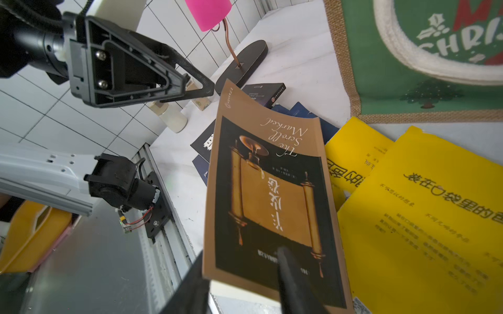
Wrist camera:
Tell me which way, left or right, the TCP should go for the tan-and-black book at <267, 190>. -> right
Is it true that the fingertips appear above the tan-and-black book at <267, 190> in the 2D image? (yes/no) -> no
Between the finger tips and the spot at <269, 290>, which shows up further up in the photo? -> the finger tips
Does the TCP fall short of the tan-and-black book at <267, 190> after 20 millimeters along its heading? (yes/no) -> yes
